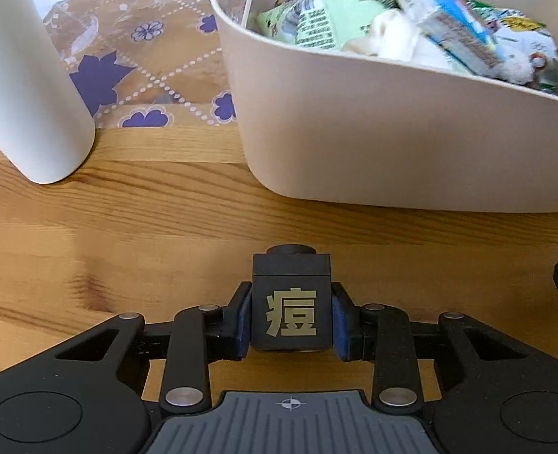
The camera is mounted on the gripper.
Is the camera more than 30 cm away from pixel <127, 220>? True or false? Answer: False
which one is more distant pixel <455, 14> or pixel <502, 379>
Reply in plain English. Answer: My answer is pixel <455, 14>.
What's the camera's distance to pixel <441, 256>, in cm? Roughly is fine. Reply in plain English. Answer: The depth is 18 cm.
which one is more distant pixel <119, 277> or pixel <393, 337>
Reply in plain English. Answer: Pixel <119, 277>, by depth.
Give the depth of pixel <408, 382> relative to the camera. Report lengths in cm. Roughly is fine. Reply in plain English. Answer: It's 7 cm away.
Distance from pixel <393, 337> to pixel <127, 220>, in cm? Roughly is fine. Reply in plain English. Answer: I get 15 cm.
